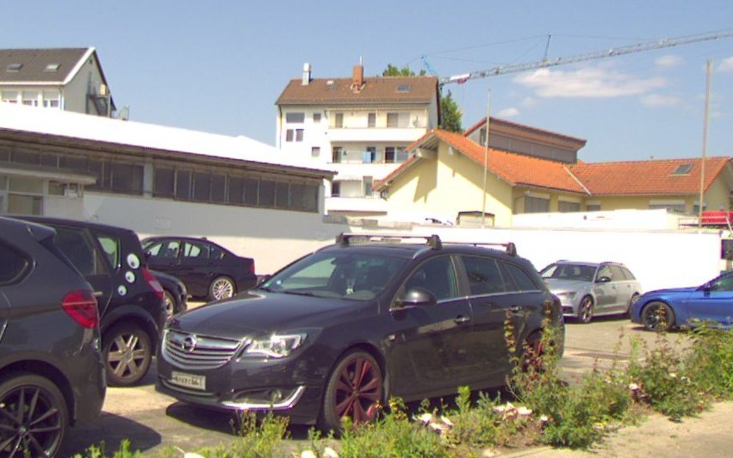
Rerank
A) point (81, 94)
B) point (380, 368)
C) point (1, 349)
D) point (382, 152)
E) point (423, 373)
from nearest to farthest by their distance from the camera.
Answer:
1. point (1, 349)
2. point (380, 368)
3. point (423, 373)
4. point (382, 152)
5. point (81, 94)

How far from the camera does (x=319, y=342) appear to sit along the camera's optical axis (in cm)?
635

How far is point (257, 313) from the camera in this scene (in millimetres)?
6561

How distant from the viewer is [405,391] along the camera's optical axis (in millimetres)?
7105

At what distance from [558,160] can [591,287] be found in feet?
127

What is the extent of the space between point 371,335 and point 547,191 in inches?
1810

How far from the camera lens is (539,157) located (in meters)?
57.6

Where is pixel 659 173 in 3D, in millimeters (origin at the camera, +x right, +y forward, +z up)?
(16598, 53492, 3028)

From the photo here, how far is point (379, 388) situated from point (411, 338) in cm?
51

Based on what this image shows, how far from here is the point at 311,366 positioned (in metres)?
6.26

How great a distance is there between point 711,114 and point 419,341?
19.1m

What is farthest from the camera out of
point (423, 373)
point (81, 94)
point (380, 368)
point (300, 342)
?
point (81, 94)

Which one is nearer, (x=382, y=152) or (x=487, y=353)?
(x=487, y=353)

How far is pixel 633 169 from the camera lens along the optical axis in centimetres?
5506

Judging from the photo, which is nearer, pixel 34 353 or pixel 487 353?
pixel 34 353

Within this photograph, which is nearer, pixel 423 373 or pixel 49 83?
pixel 423 373

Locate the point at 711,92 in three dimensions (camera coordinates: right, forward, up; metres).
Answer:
(8.68, 24.08, 3.34)

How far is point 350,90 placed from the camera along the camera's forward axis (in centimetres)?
7359

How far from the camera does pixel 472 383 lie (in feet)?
25.7

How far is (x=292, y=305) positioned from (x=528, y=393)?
1882mm

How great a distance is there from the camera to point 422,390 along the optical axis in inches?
287

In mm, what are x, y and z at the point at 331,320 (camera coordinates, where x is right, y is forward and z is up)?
(-280, 6524, -670)

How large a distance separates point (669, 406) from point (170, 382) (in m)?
4.34
